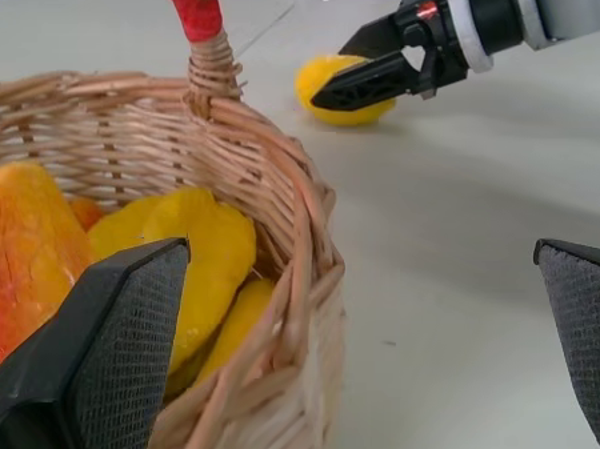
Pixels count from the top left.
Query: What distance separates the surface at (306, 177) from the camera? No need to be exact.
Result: 0.16 m
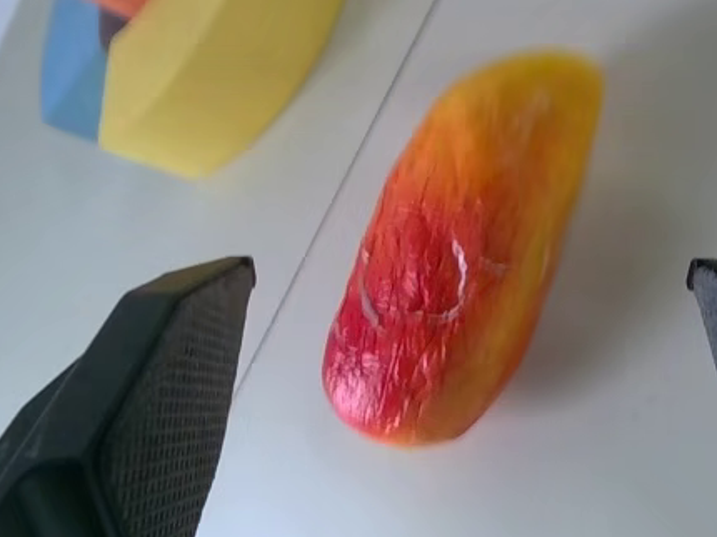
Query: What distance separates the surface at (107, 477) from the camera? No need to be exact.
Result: 0.06 m
